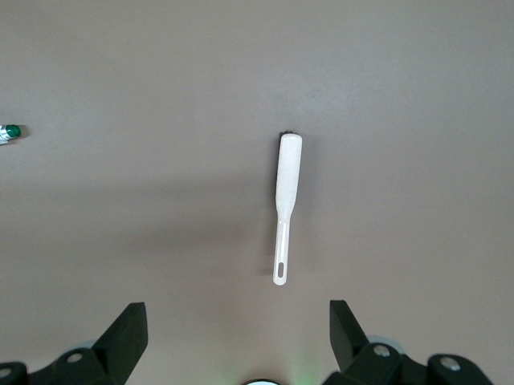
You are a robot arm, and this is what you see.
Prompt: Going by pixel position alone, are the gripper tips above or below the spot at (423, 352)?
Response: above

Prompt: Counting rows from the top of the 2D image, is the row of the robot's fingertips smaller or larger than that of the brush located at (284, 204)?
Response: larger

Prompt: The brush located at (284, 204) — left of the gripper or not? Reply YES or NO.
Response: NO

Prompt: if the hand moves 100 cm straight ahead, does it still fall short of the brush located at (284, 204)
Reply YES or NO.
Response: NO

